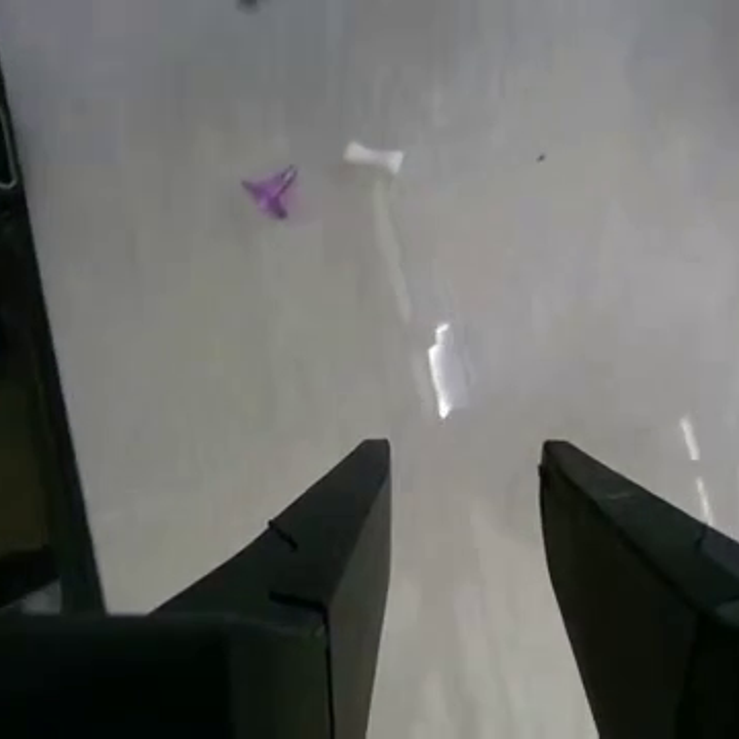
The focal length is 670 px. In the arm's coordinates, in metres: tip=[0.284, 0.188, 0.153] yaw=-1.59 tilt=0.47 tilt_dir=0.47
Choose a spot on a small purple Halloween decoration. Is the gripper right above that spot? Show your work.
Small purple Halloween decoration: pixel (267, 187)
Going straight down, the gripper lands at: (536, 433)
Gap right in the picture ≈ -0.111 m
Gap up in the picture ≈ 0.102 m
Picture right, in the arm's axes = (cos(yaw), sin(yaw)) = (cos(-1.59), sin(-1.59)) = (-0.019, -1.000)
Picture up, in the arm's axes = (-sin(yaw), cos(yaw)) = (1.000, -0.019)
Move = gap right × picture right + gap up × picture up = -0.111 × (-0.019, -1.000) + 0.102 × (1.000, -0.019) = (0.104, 0.109) m
New position = tip + move = (0.284, 0.188) + (0.104, 0.109) = (0.388, 0.297) m
Length of the move = √(0.104² + 0.109²) = 0.151 m
Lined up (within 0.02 m)? 0.151 ≥ 0.02, so no
